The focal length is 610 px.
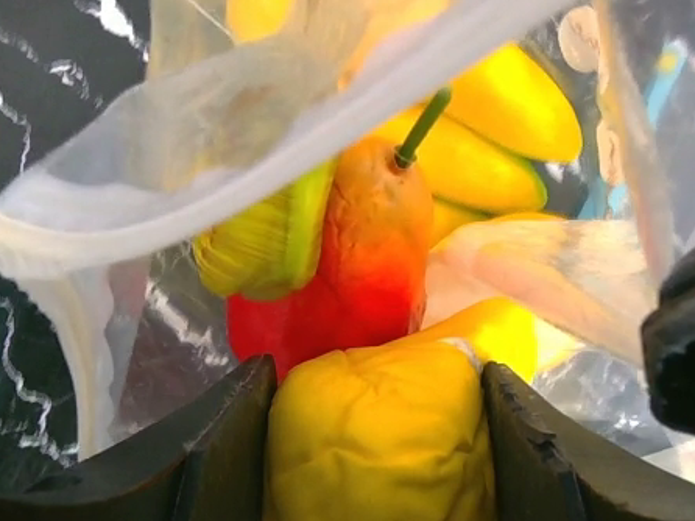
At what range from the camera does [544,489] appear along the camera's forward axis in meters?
0.088

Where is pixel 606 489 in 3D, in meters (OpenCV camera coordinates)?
(0.032, 0.028, 0.071)

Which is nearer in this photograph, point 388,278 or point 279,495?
point 279,495

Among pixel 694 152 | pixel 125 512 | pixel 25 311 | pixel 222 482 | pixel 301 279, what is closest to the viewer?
pixel 125 512

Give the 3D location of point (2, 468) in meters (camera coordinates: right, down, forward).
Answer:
(-0.161, 0.097, 0.287)

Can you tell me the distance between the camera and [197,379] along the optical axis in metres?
0.301

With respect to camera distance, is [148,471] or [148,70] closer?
[148,471]

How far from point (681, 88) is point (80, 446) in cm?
38.0

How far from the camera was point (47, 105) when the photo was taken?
0.312 meters

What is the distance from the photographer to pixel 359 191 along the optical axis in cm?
14.5

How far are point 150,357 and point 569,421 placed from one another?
242mm

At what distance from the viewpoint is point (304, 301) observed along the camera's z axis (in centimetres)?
15.0

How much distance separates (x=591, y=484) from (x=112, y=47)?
31.7cm

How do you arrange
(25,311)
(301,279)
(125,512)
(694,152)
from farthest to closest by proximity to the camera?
(694,152)
(25,311)
(301,279)
(125,512)

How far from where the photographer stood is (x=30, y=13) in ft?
1.042

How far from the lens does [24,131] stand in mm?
309

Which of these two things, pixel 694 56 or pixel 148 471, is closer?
pixel 148 471

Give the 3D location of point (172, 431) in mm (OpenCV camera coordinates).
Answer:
(-28, 27, 98)

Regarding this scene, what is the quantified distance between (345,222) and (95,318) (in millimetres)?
199

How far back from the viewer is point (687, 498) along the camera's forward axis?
6.6 centimetres

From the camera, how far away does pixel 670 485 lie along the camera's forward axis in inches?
2.87

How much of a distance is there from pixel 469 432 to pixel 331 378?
0.102ft

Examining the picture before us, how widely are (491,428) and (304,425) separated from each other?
41mm
